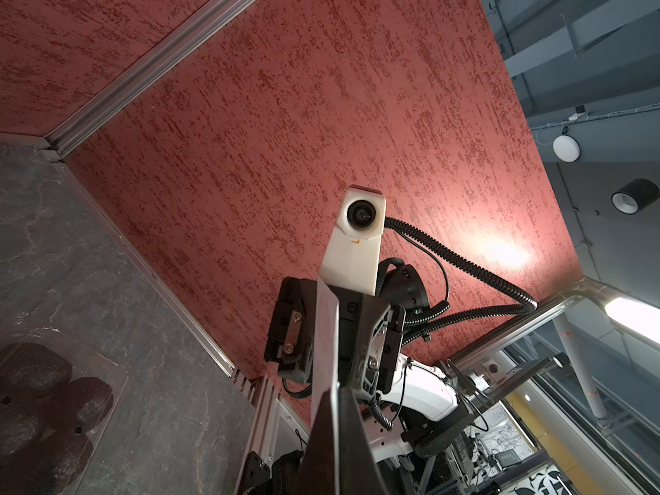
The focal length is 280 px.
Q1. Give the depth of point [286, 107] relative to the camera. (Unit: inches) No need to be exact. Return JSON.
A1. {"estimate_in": 25}

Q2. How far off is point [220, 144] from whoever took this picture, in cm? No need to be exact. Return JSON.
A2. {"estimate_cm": 66}

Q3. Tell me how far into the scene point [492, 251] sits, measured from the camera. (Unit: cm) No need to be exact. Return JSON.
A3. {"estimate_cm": 75}

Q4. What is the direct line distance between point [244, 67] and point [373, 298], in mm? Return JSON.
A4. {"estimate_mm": 620}

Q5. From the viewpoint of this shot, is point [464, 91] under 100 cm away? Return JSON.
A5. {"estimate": true}

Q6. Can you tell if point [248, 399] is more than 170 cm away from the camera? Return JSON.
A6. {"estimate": false}

